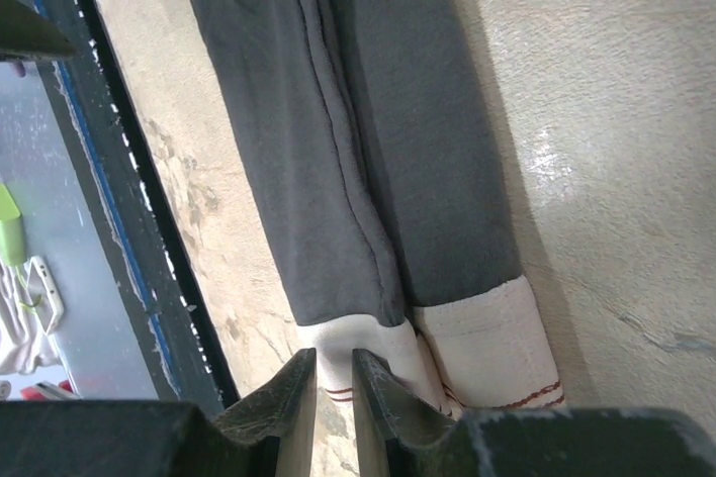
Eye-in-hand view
the grey cloth at <347, 76> fingertip range (centimeters)	9
